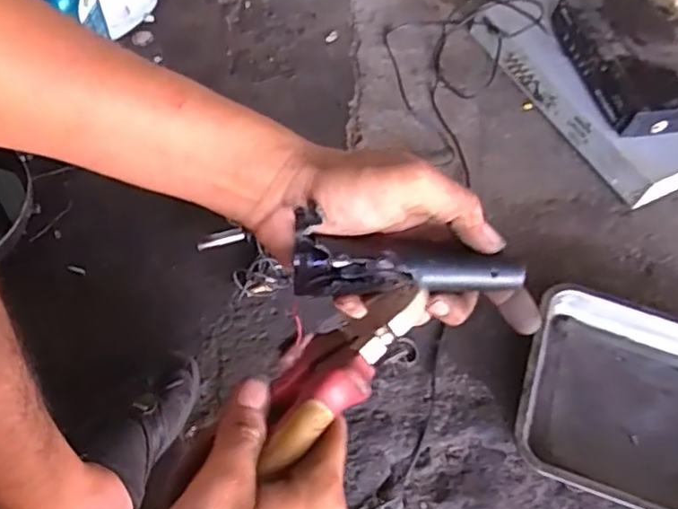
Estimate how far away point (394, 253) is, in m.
0.341
